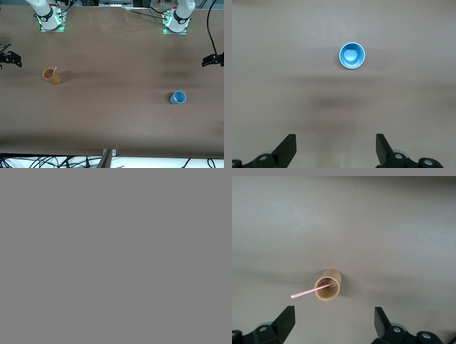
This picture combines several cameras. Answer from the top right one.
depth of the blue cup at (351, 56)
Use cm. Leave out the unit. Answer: 50.6
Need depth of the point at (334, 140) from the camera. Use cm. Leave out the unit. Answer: 59.3
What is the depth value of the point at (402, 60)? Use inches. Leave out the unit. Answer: 20.4
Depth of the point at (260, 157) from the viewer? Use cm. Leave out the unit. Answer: 10.4
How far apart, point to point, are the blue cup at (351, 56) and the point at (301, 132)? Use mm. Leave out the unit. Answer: 384
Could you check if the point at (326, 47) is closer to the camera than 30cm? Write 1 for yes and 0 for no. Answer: 0
